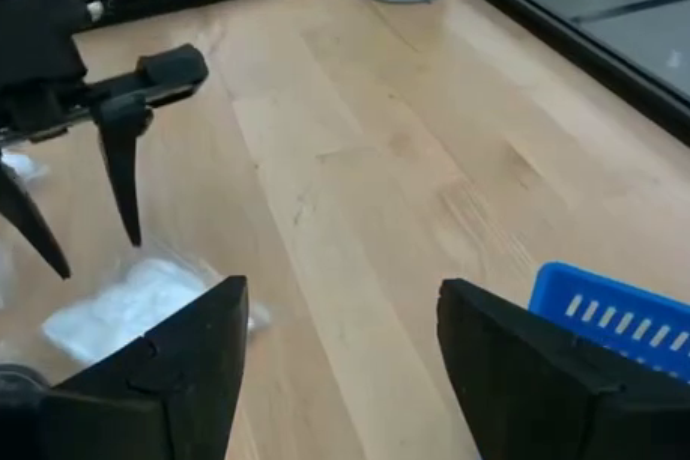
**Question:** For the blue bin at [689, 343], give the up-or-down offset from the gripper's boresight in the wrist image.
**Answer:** Down: 7.2 centimetres.

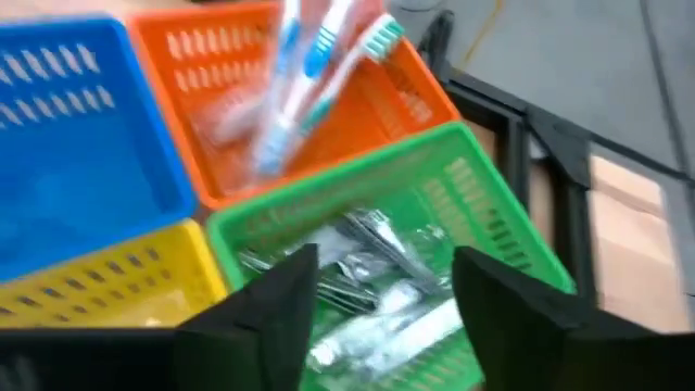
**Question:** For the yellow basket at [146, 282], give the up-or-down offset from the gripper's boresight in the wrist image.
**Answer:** Down: 3.6 centimetres.

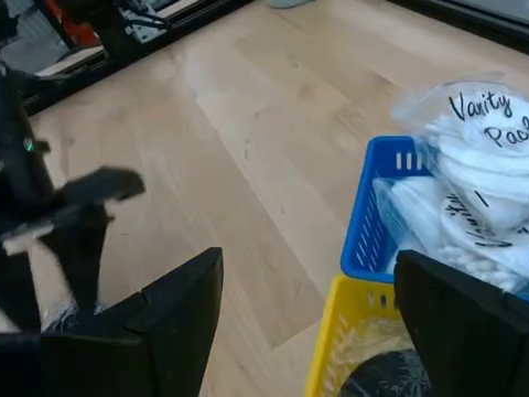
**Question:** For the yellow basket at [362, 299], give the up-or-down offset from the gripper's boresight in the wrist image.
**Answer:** Down: 6.4 centimetres.

